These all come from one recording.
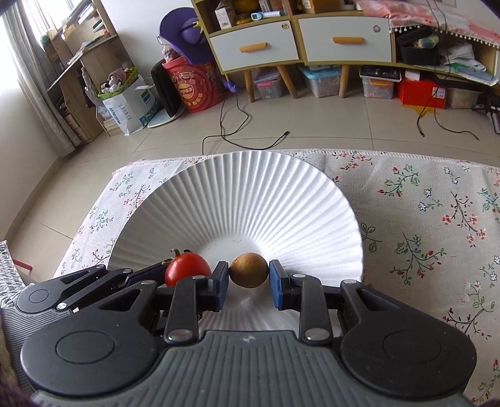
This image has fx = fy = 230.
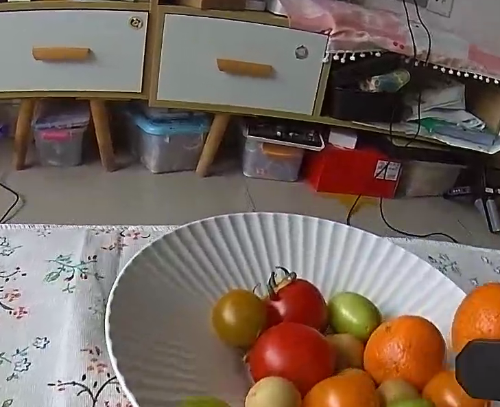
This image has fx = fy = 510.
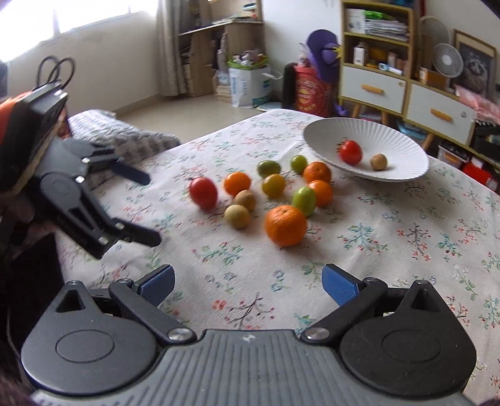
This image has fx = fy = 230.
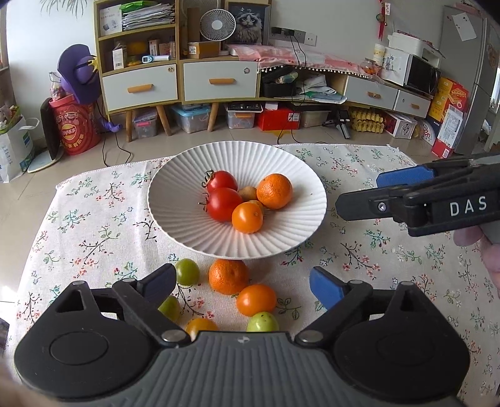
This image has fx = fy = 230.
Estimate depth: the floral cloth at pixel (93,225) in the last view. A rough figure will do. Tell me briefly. It's about 0.26 m away.
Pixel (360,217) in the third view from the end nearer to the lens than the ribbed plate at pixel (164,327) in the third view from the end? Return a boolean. False
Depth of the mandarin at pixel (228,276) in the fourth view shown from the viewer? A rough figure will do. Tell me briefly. The depth is 0.20 m.
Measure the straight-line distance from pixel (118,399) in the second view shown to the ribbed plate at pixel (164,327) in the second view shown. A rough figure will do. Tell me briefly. Close to 0.04 m.
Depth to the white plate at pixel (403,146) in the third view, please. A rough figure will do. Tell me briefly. I'd estimate 0.32 m.
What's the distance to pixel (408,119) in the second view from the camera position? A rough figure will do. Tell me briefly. 1.21 m.
